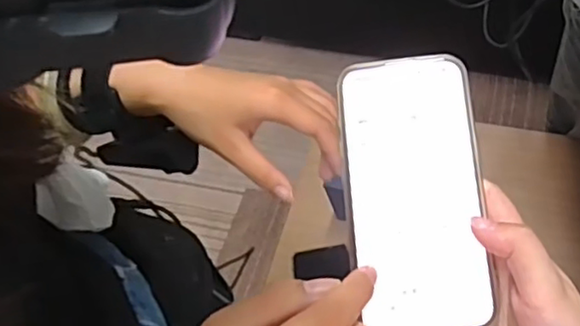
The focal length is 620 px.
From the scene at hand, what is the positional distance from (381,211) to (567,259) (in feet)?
2.31

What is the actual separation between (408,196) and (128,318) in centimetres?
28.8

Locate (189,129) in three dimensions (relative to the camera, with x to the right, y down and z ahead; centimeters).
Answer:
(-6.6, -2.5, 47.2)

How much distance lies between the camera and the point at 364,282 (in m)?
0.29

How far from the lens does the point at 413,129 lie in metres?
0.33

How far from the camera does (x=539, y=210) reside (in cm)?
93.6

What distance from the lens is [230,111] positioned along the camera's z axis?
461 millimetres

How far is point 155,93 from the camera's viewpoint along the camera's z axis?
0.48 metres

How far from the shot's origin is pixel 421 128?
326mm

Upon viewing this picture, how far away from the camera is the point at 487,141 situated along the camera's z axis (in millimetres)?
1001

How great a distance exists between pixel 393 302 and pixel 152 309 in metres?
0.30

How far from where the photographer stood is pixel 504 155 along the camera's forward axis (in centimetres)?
98.7

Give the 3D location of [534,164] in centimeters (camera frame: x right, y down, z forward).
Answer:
(40.4, 0.5, 96.5)

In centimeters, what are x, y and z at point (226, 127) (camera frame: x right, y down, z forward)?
(-4.0, -2.6, 46.3)

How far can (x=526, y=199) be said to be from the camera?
37.35 inches
